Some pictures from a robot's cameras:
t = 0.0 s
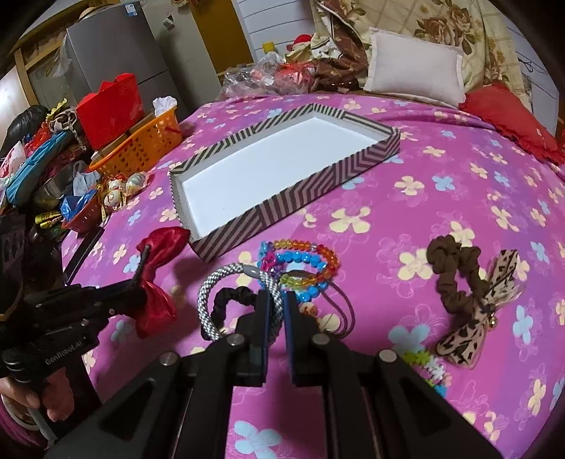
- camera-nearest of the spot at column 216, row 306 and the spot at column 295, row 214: The spot at column 216, row 306
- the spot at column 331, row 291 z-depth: 18 centimetres
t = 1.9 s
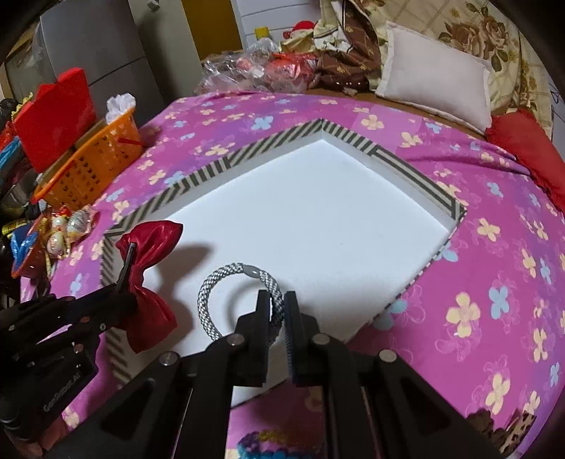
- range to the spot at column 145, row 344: 13 centimetres
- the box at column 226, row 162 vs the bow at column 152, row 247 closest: The bow
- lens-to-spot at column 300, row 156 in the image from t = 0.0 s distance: 32 centimetres
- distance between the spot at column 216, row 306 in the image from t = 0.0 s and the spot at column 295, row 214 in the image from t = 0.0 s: 13 centimetres
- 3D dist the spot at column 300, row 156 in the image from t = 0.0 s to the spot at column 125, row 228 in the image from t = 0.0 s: 35 centimetres
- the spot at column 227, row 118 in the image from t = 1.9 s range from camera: 43 centimetres
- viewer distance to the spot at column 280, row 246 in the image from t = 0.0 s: 22 centimetres
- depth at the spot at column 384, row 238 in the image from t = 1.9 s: 18 centimetres
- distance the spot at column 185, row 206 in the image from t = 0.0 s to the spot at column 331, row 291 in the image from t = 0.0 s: 25 centimetres
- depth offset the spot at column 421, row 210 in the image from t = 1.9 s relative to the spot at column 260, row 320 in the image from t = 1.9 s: 10 centimetres
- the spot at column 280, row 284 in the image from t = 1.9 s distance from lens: 17 centimetres
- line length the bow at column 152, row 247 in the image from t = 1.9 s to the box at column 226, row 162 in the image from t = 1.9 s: 14 centimetres
